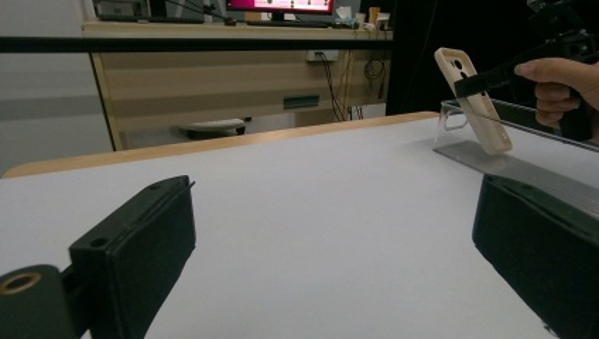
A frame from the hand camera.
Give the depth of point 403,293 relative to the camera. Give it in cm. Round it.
roughly 22 centimetres

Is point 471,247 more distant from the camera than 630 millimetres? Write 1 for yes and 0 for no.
0

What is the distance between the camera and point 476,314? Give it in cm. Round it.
roughly 20 centimetres

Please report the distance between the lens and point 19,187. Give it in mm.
roughly 326 millimetres

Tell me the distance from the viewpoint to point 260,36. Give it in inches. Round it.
roughly 54 inches

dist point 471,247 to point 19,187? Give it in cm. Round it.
roughly 45 centimetres

